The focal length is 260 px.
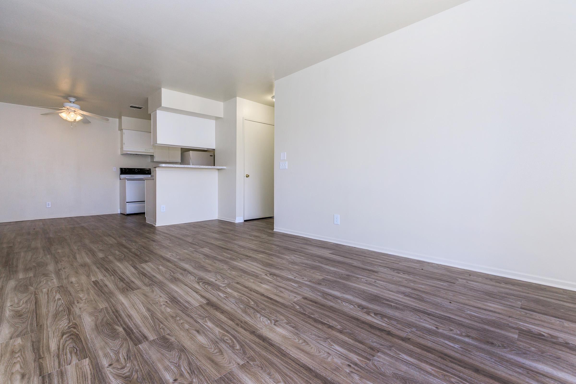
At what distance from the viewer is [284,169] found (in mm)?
3867

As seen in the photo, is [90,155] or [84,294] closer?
[84,294]

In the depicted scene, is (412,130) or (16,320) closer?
(16,320)

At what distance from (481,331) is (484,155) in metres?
1.46

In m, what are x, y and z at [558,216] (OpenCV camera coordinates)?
(2.00, 0.18, 1.91)

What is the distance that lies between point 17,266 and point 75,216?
4.02m

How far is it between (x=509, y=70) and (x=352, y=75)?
4.73 ft

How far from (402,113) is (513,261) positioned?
1590mm

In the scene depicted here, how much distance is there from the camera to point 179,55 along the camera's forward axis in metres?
3.14

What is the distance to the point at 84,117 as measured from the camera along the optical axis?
5.29 metres

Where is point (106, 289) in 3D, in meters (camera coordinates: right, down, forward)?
(-1.30, 0.70, 1.86)

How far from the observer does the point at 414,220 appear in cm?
257

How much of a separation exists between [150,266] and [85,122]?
4.41 metres

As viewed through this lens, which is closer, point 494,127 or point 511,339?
point 511,339

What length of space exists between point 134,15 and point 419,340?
3.29 m

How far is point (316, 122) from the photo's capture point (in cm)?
341

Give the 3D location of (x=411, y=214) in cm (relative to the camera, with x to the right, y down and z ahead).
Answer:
(123, 22, 258)

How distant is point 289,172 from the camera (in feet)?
12.4

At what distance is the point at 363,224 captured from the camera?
9.71 feet

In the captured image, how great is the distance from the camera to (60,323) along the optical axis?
1.41 metres

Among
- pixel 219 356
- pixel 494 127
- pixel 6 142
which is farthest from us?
pixel 6 142

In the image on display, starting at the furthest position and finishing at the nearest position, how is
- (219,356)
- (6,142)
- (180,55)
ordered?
(6,142) > (180,55) > (219,356)

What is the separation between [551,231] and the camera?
6.35 feet
